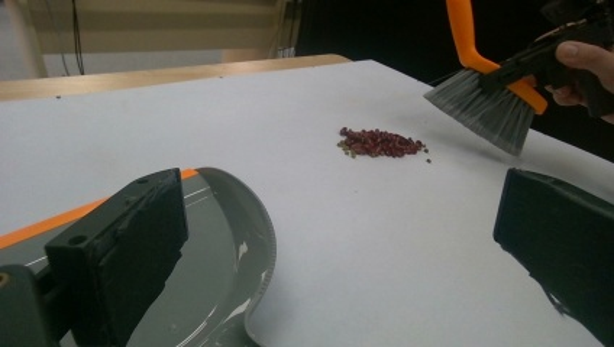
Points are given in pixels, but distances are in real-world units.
the spot at (354, 23) to the spot at (533, 103) straight line = 40.5 inches.
nearer item, the spot at (600, 159) vs the spot at (533, 103) = The spot at (533, 103).
farther from viewpoint the spot at (435, 67) vs the spot at (354, 23) = The spot at (354, 23).
depth to the spot at (136, 78) = 17.2 inches.
farthest of the spot at (319, 166) and the spot at (28, 39) = The spot at (28, 39).
